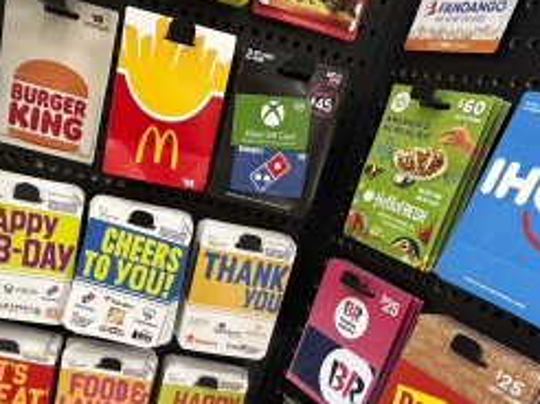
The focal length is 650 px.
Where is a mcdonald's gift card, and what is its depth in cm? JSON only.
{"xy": [165, 102], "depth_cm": 48.9}
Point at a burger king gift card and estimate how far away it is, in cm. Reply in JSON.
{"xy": [51, 73], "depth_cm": 48.4}
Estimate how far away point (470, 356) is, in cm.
40.9
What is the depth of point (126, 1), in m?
0.485
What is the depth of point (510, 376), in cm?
38.4
